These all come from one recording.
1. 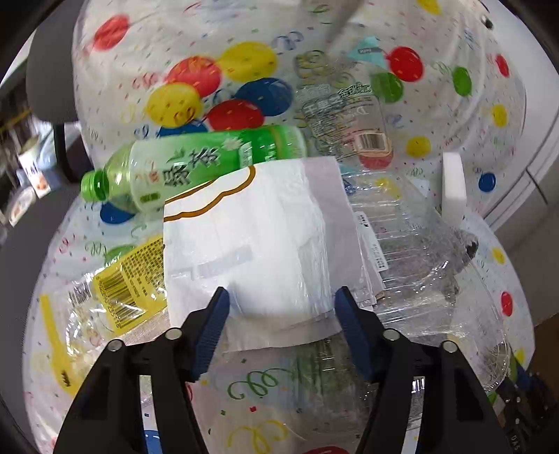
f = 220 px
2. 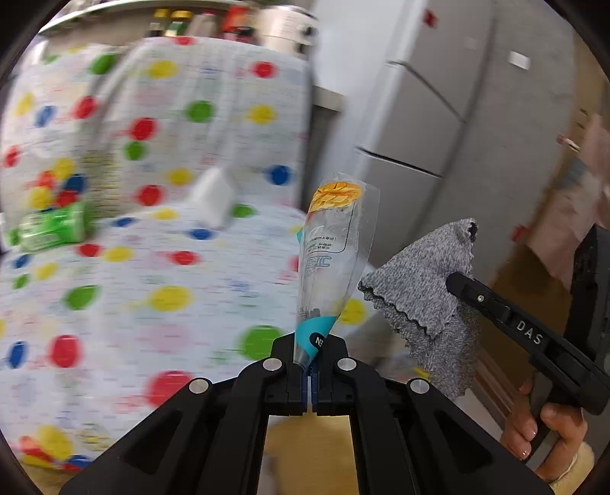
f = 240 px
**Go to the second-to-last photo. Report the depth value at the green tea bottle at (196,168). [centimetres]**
Approx. 14.5 centimeters

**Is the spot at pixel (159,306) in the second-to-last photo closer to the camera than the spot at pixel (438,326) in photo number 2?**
Yes

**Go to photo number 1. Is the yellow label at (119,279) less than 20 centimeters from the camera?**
Yes

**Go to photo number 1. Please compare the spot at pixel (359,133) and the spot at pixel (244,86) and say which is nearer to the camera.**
The spot at pixel (244,86)

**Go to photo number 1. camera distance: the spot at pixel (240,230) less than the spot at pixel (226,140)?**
Yes

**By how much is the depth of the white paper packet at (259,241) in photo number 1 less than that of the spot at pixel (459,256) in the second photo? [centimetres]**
5.8 centimeters

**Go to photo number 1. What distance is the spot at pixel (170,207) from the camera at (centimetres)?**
Approx. 12.6 centimeters

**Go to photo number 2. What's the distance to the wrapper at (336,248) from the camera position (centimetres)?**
Approx. 9.7 centimeters

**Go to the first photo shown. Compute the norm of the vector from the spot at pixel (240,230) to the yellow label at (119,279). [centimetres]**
Approx. 9.7 centimeters

